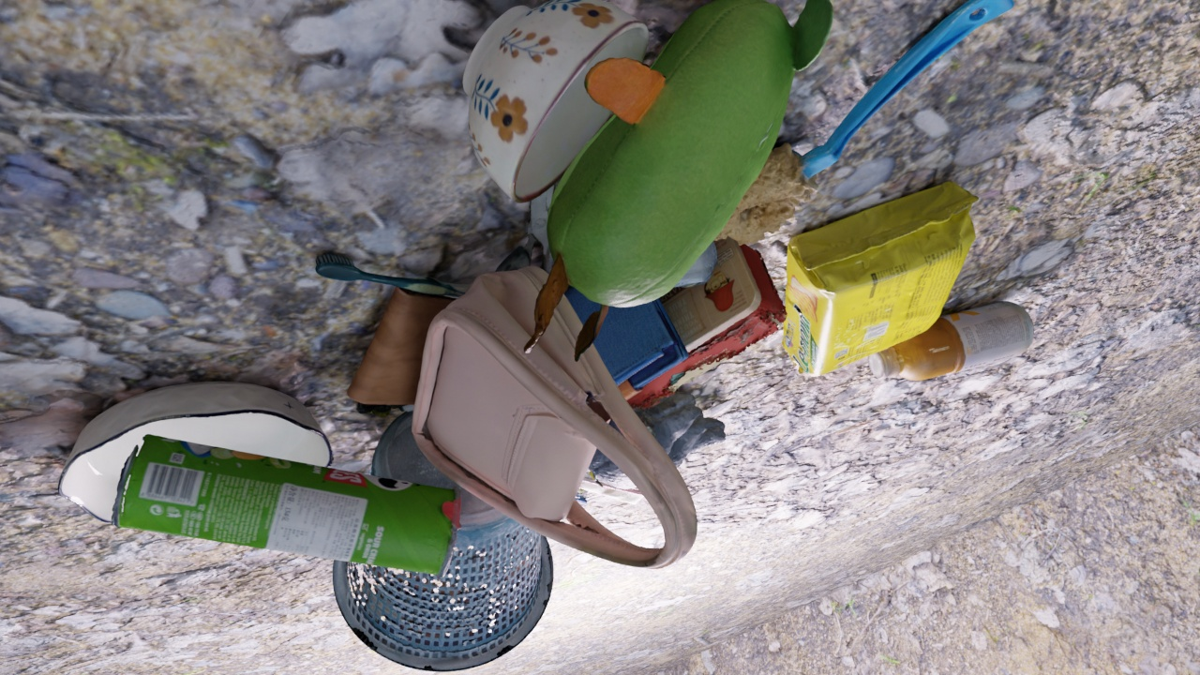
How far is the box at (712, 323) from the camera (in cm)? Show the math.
Edge pixels: (619, 386), (777, 291)
Physical span parallel to the image plane ≈ 15.8 cm
Span in pixels = √((777 − 619)² + (386 − 291)²) = 184 px
Focal length ≈ 860 px
Depth = focal length × physical span ÷ span in pixels = 860 × 15.8 ÷ 184 = 73.8 cm
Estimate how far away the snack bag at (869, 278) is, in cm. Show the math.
Edge pixels: (785, 309), (974, 238)
Physical span parallel to the image plane ≈ 19.3 cm
Span in pixels = √((974 − 785)² + (309 − 238)²) = 202 px
Depth = focal length × physical span ÷ span in pixels = 860 × 19.3 ÷ 202 = 82.2 cm
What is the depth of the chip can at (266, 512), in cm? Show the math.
Edge pixels: (121, 477), (454, 534)
Physical span parallel to the image plane ≈ 25.3 cm
Span in pixels = √((454 − 121)² + (534 − 477)²) = 338 px
Depth = focal length × physical span ÷ span in pixels = 860 × 25.3 ÷ 338 = 64.4 cm
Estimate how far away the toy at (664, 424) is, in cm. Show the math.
Edge pixels: (591, 473), (714, 418)
Physical span parallel to the image plane ≈ 14.2 cm
Span in pixels = √((714 − 591)² + (473 − 418)²) = 135 px
Depth = focal length × physical span ÷ span in pixels = 860 × 14.2 ÷ 135 = 90.5 cm
